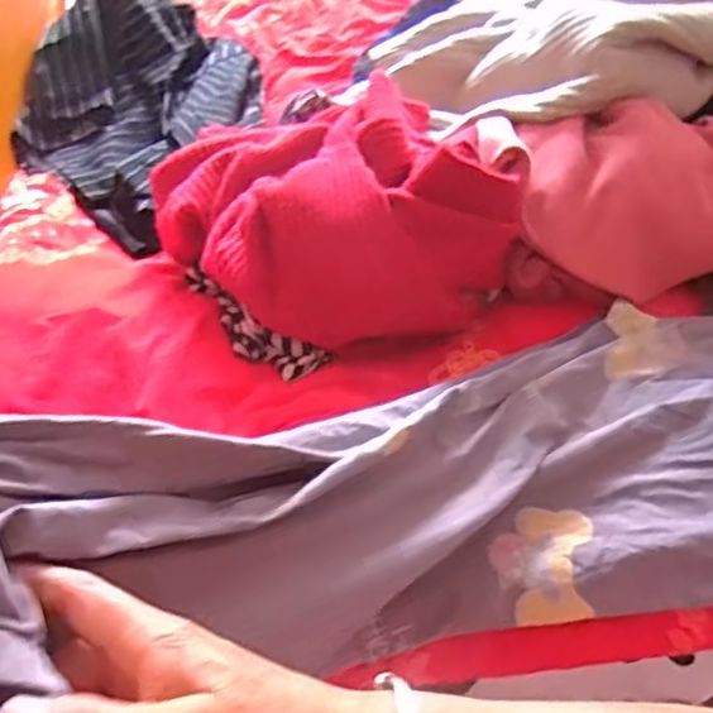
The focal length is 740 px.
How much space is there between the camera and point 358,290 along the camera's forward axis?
622mm

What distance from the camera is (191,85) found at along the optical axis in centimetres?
103.0

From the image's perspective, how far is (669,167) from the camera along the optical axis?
62.7 cm

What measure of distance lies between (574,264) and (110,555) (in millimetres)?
482

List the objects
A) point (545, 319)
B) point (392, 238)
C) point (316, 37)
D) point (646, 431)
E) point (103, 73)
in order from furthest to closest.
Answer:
point (316, 37), point (103, 73), point (545, 319), point (392, 238), point (646, 431)

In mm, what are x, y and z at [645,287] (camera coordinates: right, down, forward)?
(255, -61, 649)

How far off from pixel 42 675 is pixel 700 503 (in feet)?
1.400

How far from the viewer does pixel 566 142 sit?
2.181 ft

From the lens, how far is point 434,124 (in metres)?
0.795

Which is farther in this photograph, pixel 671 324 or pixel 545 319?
pixel 545 319

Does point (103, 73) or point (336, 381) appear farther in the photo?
point (103, 73)

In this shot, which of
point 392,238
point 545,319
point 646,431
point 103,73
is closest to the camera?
point 646,431

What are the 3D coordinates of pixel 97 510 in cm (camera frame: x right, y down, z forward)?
(-10.3, 6.1, 29.3)

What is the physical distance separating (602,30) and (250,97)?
1.700 feet

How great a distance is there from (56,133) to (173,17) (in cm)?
26.9

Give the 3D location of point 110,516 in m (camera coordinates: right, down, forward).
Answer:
(-0.100, 0.065, 0.299)

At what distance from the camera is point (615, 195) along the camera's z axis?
24.67 inches

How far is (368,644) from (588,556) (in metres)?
0.154

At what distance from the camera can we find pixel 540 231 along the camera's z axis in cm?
64.3

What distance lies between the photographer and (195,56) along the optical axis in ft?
3.487

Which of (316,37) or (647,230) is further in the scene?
(316,37)

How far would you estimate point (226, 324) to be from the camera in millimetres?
689

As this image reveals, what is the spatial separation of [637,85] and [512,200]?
191 millimetres
